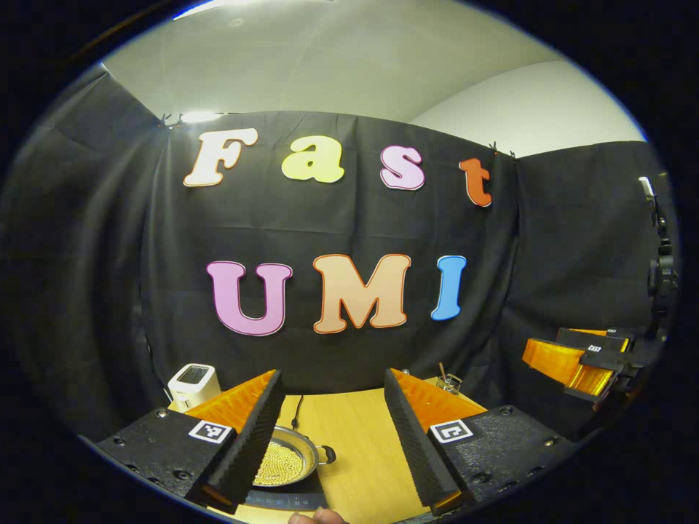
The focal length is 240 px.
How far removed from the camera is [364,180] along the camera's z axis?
757 mm

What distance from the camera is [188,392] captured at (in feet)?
1.468

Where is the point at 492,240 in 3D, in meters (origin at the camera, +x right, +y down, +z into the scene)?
(0.629, -0.110, 0.881)

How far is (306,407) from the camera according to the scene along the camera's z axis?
0.677 m

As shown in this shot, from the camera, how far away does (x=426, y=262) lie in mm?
820

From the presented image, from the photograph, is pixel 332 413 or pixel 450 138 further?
pixel 450 138

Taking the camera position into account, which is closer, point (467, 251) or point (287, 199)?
point (287, 199)

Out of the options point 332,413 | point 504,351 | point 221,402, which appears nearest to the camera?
point 221,402

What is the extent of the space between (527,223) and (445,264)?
444 mm

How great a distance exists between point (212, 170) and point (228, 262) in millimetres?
378

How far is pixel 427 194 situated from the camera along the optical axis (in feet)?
2.674

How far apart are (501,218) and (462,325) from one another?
0.562 meters

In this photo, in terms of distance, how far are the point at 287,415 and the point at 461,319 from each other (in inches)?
31.69

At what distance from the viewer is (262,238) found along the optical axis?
0.695 m

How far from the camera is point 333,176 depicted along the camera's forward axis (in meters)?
0.738

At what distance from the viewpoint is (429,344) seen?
874 mm

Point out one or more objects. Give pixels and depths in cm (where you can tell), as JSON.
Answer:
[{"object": "steel pot", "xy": [294, 457]}, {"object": "white toaster", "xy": [192, 382], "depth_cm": 50.6}, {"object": "black induction cooktop", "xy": [298, 499]}]

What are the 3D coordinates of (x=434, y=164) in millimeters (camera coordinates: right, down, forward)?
(345, -442, 818)
